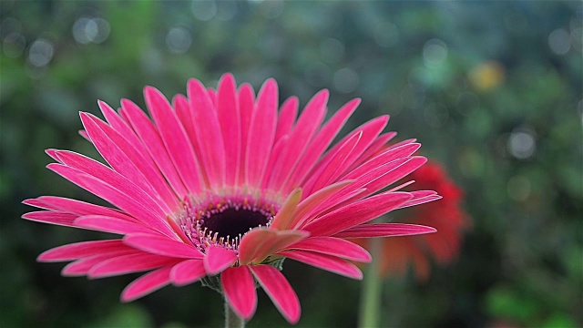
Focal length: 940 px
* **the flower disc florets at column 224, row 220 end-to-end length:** 2.9 cm
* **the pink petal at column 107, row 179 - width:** 0.7 cm
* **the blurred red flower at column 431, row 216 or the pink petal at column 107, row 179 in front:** the pink petal
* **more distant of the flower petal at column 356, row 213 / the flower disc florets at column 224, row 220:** the flower disc florets
